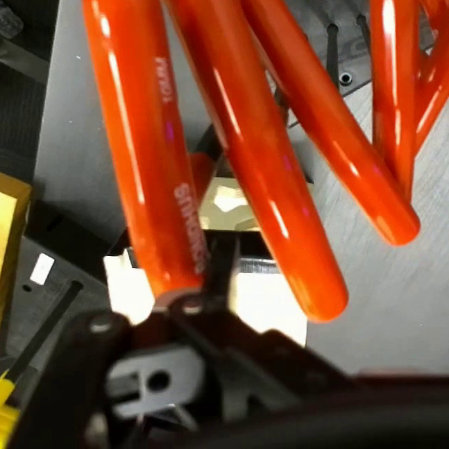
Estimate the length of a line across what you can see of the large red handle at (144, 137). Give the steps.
Physical size: about 1.9 cm
Opposite edges: (109, 144), (182, 130)
Size in pixels = sqrt((182 - 109)^2 + (144 - 130)^2) = 74 px
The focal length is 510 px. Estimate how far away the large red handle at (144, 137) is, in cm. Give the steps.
Distance = focal length * physical size / size in pixels = 510 * 1.9 / 74 = 13.1 cm
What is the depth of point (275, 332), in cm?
9.9
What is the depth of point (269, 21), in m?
0.15
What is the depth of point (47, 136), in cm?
47.5
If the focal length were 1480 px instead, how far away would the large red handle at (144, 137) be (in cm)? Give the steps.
Distance = focal length * physical size / size in pixels = 1480 * 1.9 / 74 = 38.0 cm
